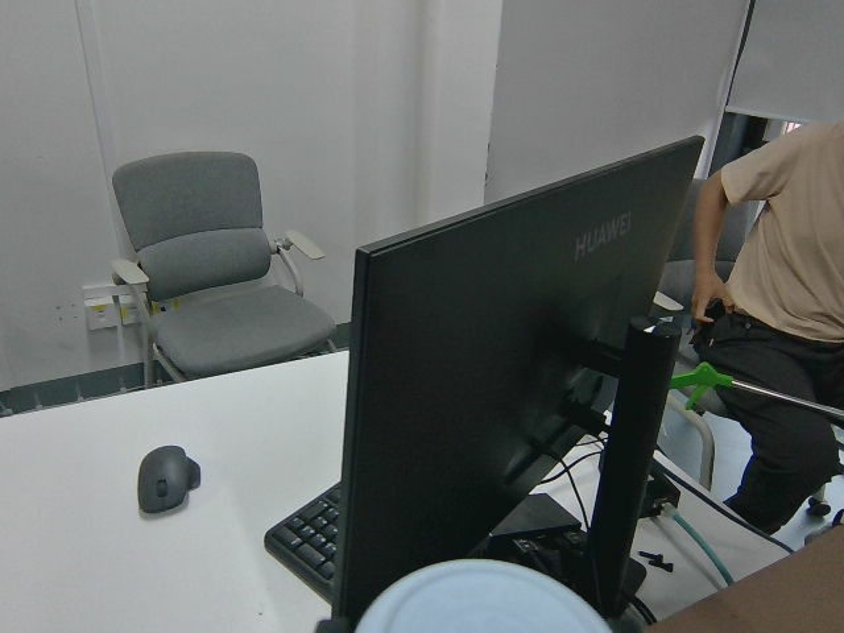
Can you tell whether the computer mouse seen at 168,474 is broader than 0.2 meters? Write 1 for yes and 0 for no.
0
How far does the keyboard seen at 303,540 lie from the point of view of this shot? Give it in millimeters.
Around 684 millimeters.
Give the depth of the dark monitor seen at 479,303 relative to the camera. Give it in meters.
Around 0.379 meters.
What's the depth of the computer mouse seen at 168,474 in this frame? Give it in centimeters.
Around 74.6 centimeters.
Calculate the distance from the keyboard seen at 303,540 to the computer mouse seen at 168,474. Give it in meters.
Around 0.197 meters.
